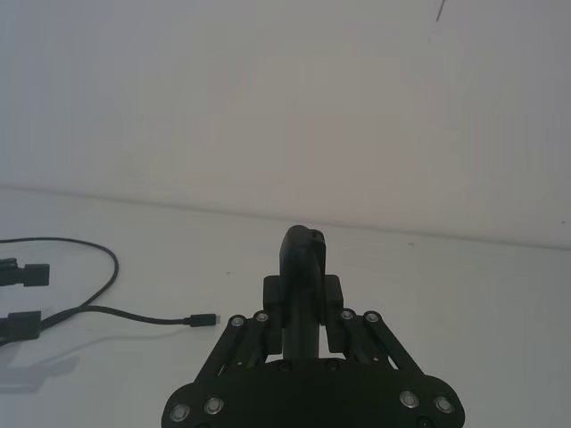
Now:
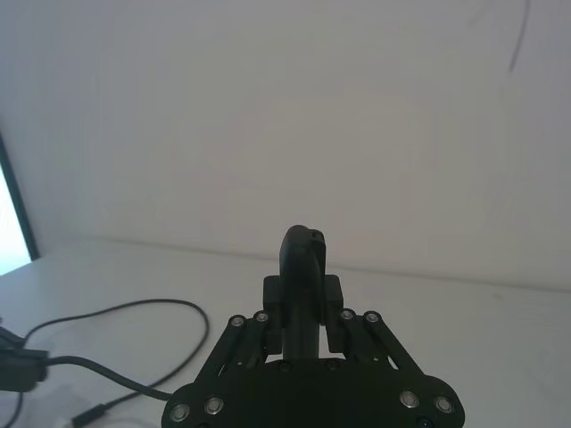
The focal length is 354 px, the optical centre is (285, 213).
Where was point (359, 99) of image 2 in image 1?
[289, 40]
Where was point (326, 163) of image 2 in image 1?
[253, 108]
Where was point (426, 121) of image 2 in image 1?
[354, 68]
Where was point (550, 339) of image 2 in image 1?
[451, 280]
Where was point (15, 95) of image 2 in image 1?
out of view
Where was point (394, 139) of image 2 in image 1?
[322, 85]
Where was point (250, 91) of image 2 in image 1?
[171, 22]
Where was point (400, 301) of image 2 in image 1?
hidden
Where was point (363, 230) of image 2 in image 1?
[290, 180]
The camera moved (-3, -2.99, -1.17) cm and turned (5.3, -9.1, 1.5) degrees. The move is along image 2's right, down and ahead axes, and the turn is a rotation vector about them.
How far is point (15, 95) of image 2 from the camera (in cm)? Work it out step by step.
Same point in image 1: out of view, so can't triangulate
Depth by eye ≈ 70.8 cm
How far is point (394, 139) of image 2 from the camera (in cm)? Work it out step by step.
Same point in image 1: (322, 85)
Lens distortion: small
Corrected for the turn = (322, 85) rotated by (-5.3, 9.1, -1.5) degrees = (375, 116)
Shift in y = 116 − 139 = -23 px
Pixels from centre = 116 − 213 = -97 px
Depth = (focal length × move down − pixels from centre × move ahead) / shift = (354 × (-2.99) − (-97) × (-1.17)) / (-23) = (-1058.46 − 113.49) / (-23) = -1171.95 / (-23) = 51.0 cm
